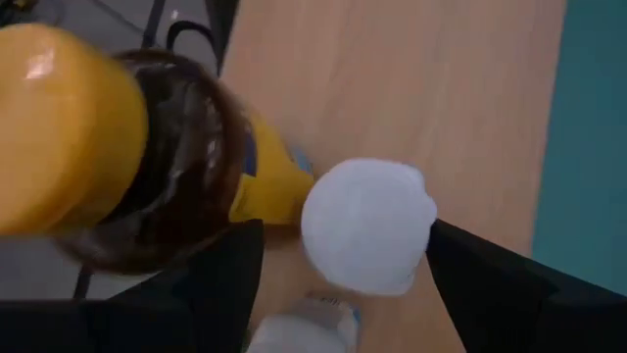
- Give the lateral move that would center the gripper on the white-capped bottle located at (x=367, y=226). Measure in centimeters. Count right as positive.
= 0.6
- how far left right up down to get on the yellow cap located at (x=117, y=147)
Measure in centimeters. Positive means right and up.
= (-5.3, 3.9)
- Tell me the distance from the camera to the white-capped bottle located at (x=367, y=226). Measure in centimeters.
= 9.7
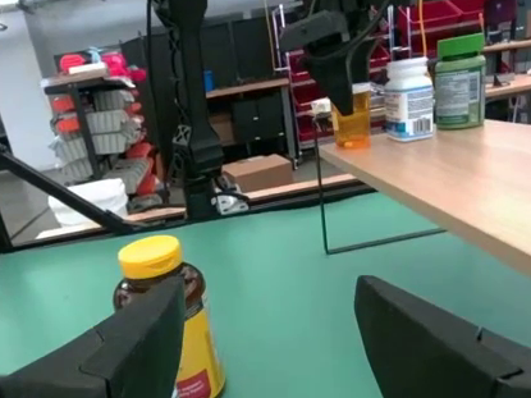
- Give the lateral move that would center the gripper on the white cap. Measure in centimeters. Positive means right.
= 12.9
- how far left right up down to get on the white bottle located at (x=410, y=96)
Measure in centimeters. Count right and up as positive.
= (16.7, 2.8)
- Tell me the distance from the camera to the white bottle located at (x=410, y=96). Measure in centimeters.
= 40.5
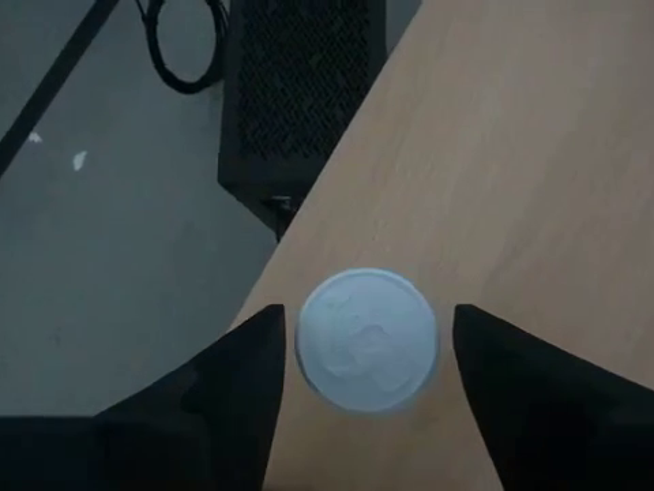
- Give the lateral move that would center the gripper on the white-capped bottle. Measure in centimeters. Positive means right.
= -0.2
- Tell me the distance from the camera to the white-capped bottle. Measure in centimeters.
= 10.0
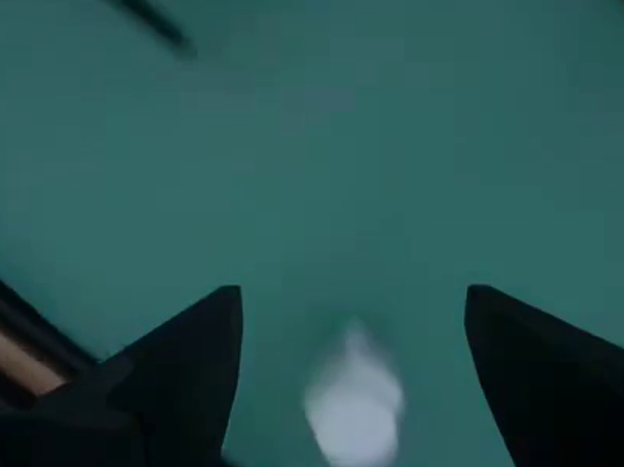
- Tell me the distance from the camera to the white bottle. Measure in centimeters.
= 33.0
